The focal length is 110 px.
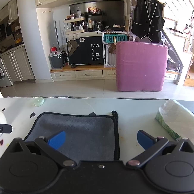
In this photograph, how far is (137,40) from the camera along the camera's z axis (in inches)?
54.68

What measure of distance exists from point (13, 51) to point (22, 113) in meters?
2.159

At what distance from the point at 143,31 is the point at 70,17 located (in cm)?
114.4

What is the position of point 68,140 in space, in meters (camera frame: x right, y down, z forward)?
(-0.087, 0.129, 0.305)

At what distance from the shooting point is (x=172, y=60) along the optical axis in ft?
4.913

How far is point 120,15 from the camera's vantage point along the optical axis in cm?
156.6

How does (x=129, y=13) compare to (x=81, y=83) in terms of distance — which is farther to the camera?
(x=81, y=83)

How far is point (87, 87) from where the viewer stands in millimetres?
1826

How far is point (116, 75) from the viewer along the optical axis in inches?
62.69

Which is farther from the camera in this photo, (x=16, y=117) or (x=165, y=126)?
(x=16, y=117)

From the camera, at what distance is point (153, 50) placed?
1276mm

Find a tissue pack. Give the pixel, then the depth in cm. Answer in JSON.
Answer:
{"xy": [180, 119], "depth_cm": 24.8}

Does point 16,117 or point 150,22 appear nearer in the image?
point 16,117

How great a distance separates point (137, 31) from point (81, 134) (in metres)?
1.551

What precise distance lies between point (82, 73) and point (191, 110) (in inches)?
68.87

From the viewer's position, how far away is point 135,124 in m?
0.341

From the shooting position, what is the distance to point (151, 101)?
41.5 centimetres

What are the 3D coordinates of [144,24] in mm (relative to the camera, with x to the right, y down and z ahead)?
(633, -1013, 1179)
